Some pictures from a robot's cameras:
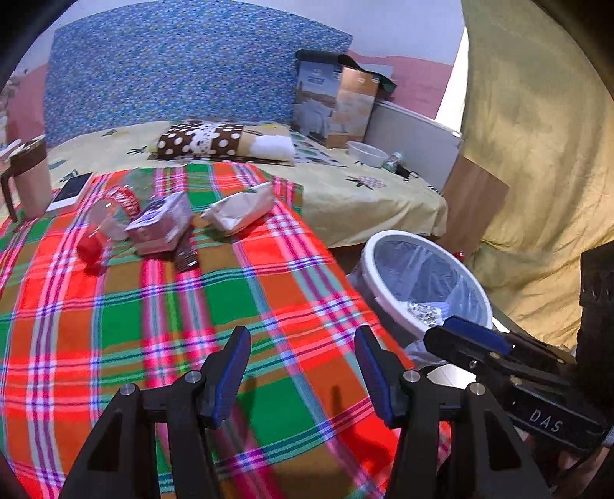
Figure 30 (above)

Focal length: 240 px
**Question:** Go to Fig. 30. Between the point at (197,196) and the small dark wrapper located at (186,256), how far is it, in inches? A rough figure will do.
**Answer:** Approx. 6 inches.

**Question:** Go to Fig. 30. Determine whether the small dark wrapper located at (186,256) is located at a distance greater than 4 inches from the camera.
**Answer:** Yes.

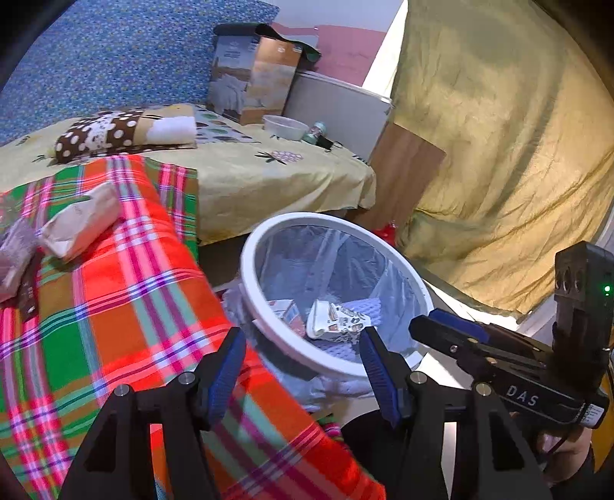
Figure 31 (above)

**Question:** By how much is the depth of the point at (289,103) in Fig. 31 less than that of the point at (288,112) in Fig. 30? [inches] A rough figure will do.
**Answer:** 7 inches.

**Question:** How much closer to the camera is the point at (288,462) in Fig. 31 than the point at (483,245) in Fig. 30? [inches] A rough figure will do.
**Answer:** 30 inches.

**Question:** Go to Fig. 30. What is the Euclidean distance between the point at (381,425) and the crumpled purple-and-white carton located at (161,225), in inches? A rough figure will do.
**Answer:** Approx. 10 inches.

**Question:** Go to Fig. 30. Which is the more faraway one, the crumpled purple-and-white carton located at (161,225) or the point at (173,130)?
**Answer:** The point at (173,130).

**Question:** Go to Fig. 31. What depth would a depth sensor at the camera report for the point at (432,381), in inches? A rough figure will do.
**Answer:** Approx. 3 inches.

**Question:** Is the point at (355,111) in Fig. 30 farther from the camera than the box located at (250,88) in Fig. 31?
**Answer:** Yes.

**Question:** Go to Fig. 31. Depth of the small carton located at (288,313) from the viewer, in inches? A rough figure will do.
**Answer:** Approx. 11 inches.

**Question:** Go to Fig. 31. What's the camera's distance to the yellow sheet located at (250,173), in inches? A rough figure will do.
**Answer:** Approx. 23 inches.

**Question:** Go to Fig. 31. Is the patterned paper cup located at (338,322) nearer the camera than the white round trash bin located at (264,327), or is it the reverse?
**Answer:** The white round trash bin.

